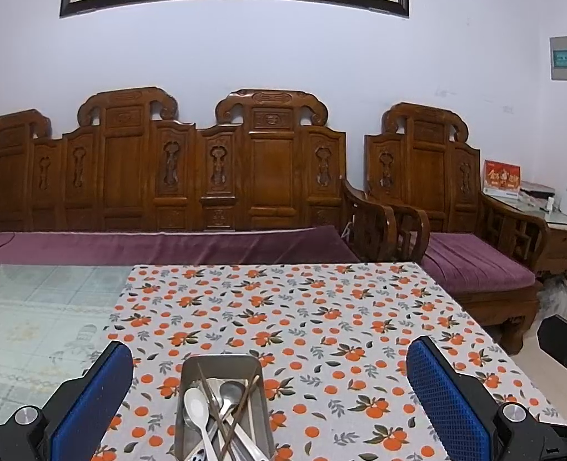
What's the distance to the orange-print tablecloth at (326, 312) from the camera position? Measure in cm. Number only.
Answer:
74.4
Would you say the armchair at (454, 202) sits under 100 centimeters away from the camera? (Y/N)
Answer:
N.
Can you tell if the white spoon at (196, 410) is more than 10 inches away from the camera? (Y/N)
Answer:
Y.
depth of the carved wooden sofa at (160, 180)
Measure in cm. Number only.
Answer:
151.4
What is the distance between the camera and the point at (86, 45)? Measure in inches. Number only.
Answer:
52.9
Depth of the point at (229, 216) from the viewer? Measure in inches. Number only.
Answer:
61.4
